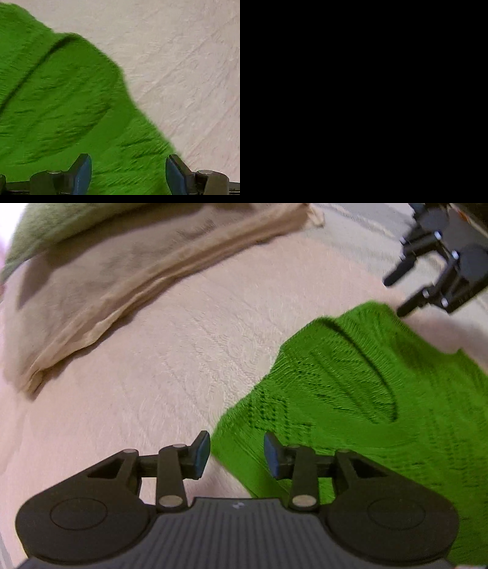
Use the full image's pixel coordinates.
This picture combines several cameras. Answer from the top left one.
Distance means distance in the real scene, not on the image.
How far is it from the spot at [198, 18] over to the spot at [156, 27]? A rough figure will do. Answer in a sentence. In the real scene, the spot at [198, 18] and the spot at [156, 27] are separated by 56mm, point to point.
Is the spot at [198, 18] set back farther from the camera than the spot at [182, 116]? Yes
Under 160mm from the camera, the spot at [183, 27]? No
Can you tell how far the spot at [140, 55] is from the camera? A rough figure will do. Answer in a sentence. Relative to the camera, the spot at [140, 55] sits at a depth of 280mm.
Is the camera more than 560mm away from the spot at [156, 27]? No
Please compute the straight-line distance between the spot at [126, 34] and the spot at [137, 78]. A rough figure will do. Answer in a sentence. The direct distance between the spot at [126, 34] and the spot at [137, 78] works out to 59mm.
